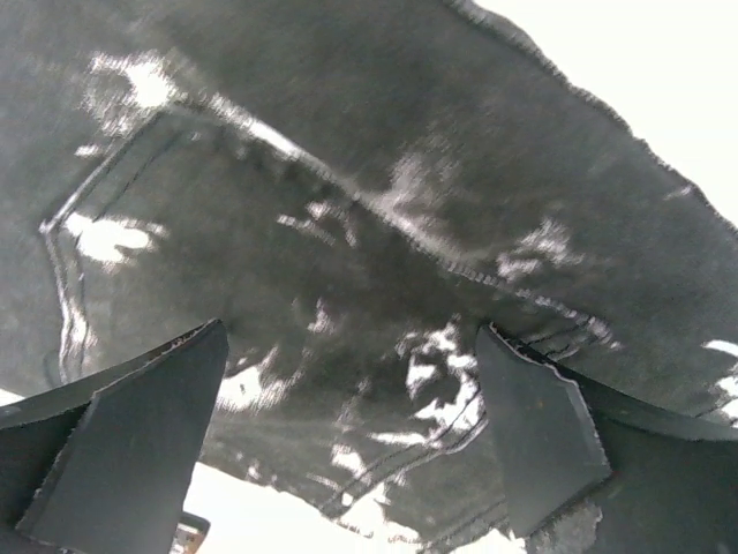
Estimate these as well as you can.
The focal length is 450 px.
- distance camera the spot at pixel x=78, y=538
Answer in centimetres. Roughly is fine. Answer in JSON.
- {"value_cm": 8}
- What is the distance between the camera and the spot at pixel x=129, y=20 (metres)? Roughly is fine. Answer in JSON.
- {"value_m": 0.11}
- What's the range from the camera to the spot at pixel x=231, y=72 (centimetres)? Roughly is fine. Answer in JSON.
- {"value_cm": 11}
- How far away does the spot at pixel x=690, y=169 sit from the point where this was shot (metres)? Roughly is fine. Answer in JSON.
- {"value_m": 0.11}
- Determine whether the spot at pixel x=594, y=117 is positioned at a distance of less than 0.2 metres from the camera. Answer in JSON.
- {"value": true}
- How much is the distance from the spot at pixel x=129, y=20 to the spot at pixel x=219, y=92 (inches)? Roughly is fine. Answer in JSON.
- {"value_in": 1}
